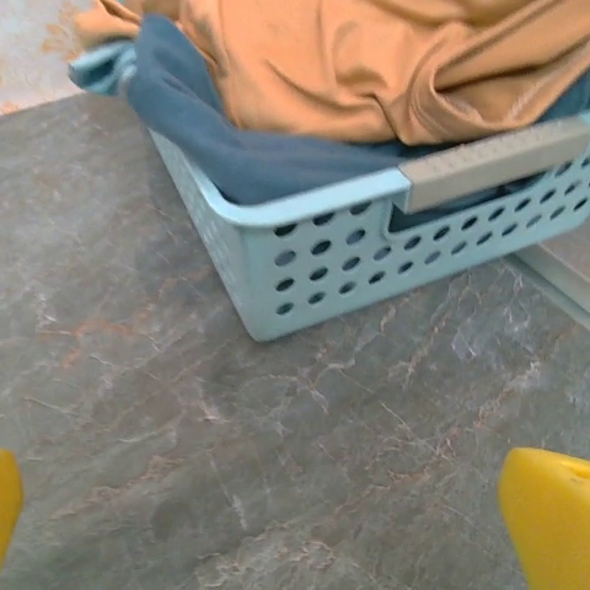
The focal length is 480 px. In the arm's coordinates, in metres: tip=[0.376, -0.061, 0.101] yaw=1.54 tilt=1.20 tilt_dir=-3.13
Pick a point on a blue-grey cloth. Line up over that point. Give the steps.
Blue-grey cloth: pixel (159, 70)
Going straight down, the gripper lands at: (284, 578)
Gap right in the image ≈ -0.031 m
Gap up in the image ≈ 0.125 m
Image right, in the arm's axes = (cos(yaw), sin(yaw)) = (cos(1.54), sin(1.54)) = (0.031, 1.000)
Image up, in the arm's axes = (-sin(yaw), cos(yaw)) = (-1.000, 0.031)
Move = gap right × image right + gap up × image up = -0.031 × (0.031, 1.000) + 0.125 × (-1.000, 0.031) = (-0.126, -0.027) m
New position = tip + move = (0.376, -0.061) + (-0.126, -0.027) = (0.250, -0.088) m
Distance to move = √((-0.126)² + (-0.027)²) = 0.129 m
Lined up already (within 0.02 m)? 0.129 ≥ 0.02, so no
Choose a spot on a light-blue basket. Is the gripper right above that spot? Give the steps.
Light-blue basket: pixel (311, 257)
Going straight down, the gripper lands at: (284, 578)
Gap right in the image ≈ 0.017 m
Gap up in the image ≈ 0.098 m
Image right, in the arm's axes = (cos(yaw), sin(yaw)) = (cos(1.54), sin(1.54)) = (0.031, 1.000)
Image up, in the arm's axes = (-sin(yaw), cos(yaw)) = (-1.000, 0.031)
Move = gap right × image right + gap up × image up = 0.017 × (0.031, 1.000) + 0.098 × (-1.000, 0.031) = (-0.097, 0.020) m
New position = tip + move = (0.376, -0.061) + (-0.097, 0.020) = (0.279, -0.041) m
Distance to move = √((-0.097)² + 0.020²) = 0.099 m
Lined up (within 0.02 m)? 0.099 ≥ 0.02, so no
